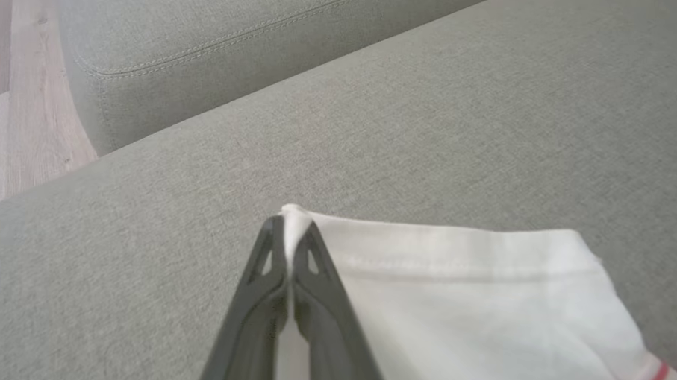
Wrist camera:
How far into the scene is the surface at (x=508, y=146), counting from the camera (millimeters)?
Approx. 220 millimeters.
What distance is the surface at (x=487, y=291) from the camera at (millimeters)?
Approx. 165 millimeters.
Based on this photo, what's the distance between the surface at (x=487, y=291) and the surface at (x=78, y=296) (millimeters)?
Approx. 198 millimeters.
